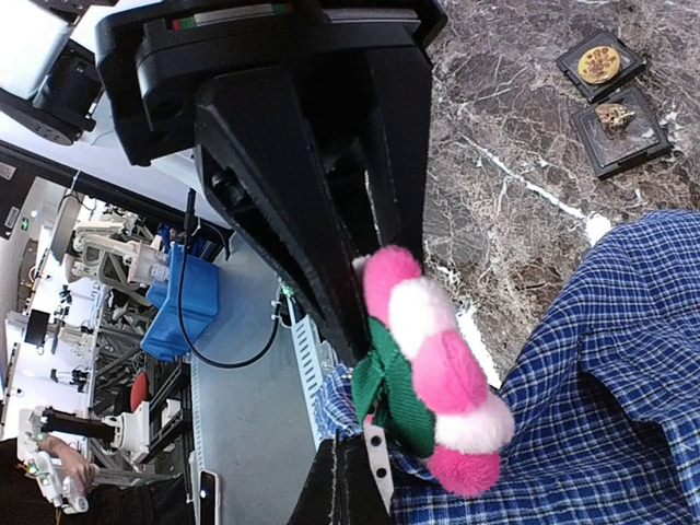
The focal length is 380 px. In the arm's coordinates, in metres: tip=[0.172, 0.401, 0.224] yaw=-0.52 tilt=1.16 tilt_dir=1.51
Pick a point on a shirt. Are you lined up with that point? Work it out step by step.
Shirt: pixel (623, 312)
Where the gripper would land if lowered vertically: (550, 435)
Error right in the image: about 0.075 m
Error up in the image: about 0.044 m
Image right, in the arm's axes = (cos(yaw), sin(yaw)) = (cos(-0.52), sin(-0.52)) = (0.868, -0.497)
Image up, in the arm's axes = (-sin(yaw), cos(yaw)) = (0.497, 0.868)
Move = error right * image right + error up * image up = 0.075 * (0.868, -0.497) + 0.044 * (0.497, 0.868) = (0.087, 0.001) m
Goal = tip + move = (0.172, 0.401) + (0.087, 0.001) = (0.259, 0.402) m
Length of the move = sqrt(0.087^2 + 0.001^2) = 0.087 m
Lined up (within 0.02 m)? 0.087 >= 0.02, so no
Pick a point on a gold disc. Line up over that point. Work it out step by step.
Gold disc: pixel (602, 62)
Where the gripper would land if lowered vertically: (550, 435)
Error right in the image: about 0.152 m
Error up in the image: about 0.276 m
Image right, in the arm's axes = (cos(yaw), sin(yaw)) = (cos(-0.52), sin(-0.52)) = (0.868, -0.497)
Image up, in the arm's axes = (-sin(yaw), cos(yaw)) = (0.497, 0.868)
Move = error right * image right + error up * image up = 0.152 * (0.868, -0.497) + 0.276 * (0.497, 0.868) = (0.269, 0.164) m
Goal = tip + move = (0.172, 0.401) + (0.269, 0.164) = (0.441, 0.565) m
Length of the move = sqrt(0.269^2 + 0.164^2) = 0.315 m
Already lined up (within 0.02 m)? 0.315 >= 0.02, so no
